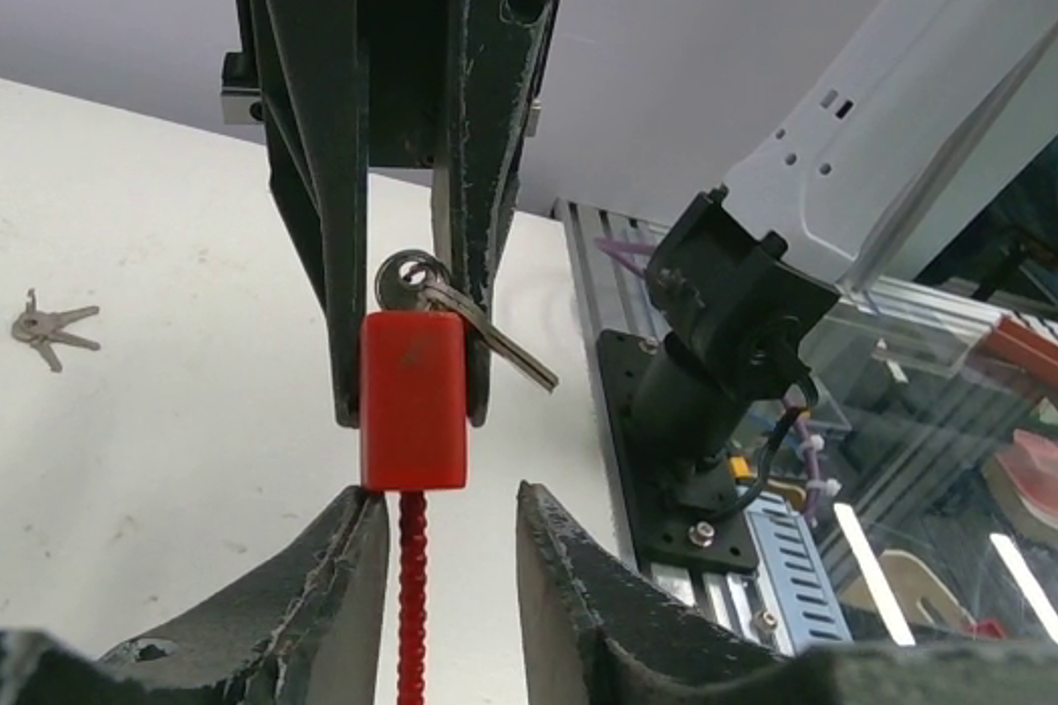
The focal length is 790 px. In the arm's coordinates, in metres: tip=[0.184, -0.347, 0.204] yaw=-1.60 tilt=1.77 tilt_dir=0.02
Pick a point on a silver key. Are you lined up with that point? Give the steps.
Silver key: pixel (412, 276)
Where the gripper would land if lowered straight down: (450, 502)
Error right in the picture ≈ -0.016 m
Error up in the picture ≈ 0.026 m
Picture right, in the arm's axes = (cos(yaw), sin(yaw)) = (cos(-1.60), sin(-1.60)) = (-0.029, -1.000)
Picture up, in the arm's axes = (-sin(yaw), cos(yaw)) = (1.000, -0.029)
Move = error right × picture right + error up × picture up = -0.016 × (-0.029, -1.000) + 0.026 × (1.000, -0.029) = (0.026, 0.015) m
Target = tip + move = (0.184, -0.347) + (0.026, 0.015) = (0.210, -0.332) m
Distance to move = √(0.026² + 0.015²) = 0.030 m
Lined up (within 0.02 m)? 0.030 ≥ 0.02, so no
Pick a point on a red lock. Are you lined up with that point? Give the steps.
Red lock: pixel (412, 349)
Where the gripper would land if lowered straight down: (450, 502)
Error right in the picture ≈ -0.014 m
Error up in the picture ≈ 0.005 m
Picture right, in the arm's axes = (cos(yaw), sin(yaw)) = (cos(-1.60), sin(-1.60)) = (-0.029, -1.000)
Picture up, in the arm's axes = (-sin(yaw), cos(yaw)) = (1.000, -0.029)
Move = error right × picture right + error up × picture up = -0.014 × (-0.029, -1.000) + 0.005 × (1.000, -0.029) = (0.005, 0.014) m
Target = tip + move = (0.184, -0.347) + (0.005, 0.014) = (0.189, -0.333) m
Distance to move = √(0.005² + 0.014²) = 0.015 m
Lined up (within 0.02 m)? 0.015 < 0.02, so yes
